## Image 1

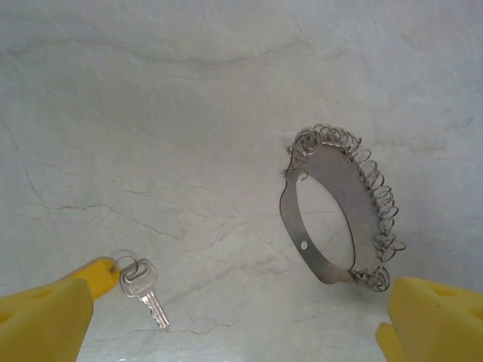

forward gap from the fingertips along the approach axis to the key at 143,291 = 0.088 metres
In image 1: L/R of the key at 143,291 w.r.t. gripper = left
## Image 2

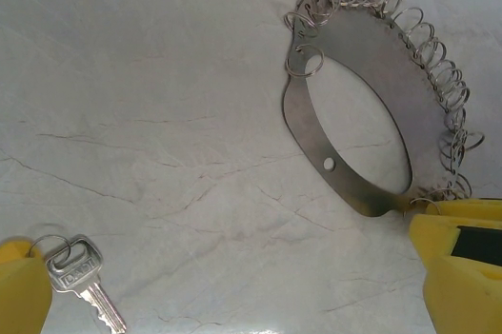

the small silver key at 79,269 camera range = 0.178 metres
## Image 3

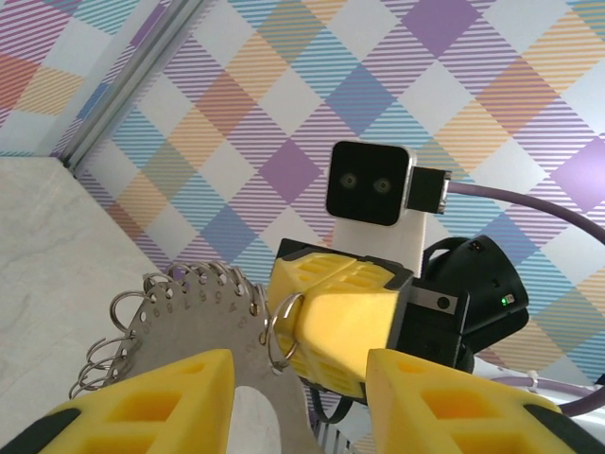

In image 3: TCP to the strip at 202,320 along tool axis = 0.033 metres
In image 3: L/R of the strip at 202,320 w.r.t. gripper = left
